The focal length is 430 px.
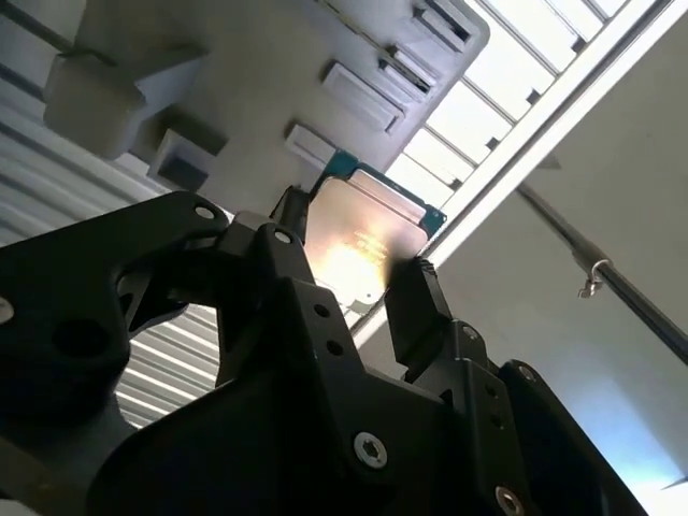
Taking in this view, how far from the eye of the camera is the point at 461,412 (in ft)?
0.275

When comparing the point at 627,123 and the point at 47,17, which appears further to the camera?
the point at 627,123

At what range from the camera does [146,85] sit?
0.605 feet

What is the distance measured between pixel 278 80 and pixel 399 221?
19.0cm

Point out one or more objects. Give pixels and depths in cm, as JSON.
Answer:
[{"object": "cpu", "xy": [364, 245], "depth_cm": 14.1}]

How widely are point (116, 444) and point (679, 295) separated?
71.72 inches

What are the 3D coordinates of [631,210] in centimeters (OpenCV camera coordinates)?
(86.9, -14.3, 126.9)

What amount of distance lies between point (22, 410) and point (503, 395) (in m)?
0.087

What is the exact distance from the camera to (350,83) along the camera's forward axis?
0.279m

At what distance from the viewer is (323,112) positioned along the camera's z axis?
0.967ft

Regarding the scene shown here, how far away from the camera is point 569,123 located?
30.7 centimetres

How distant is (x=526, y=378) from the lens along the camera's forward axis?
4.23 inches

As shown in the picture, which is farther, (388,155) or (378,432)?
(388,155)

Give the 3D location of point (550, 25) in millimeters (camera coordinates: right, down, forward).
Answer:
(136, -152, 276)

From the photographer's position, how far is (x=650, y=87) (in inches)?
42.83

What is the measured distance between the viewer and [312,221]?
0.459ft

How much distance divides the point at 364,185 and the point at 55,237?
0.280 ft

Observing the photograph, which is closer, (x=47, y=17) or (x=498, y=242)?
(x=47, y=17)
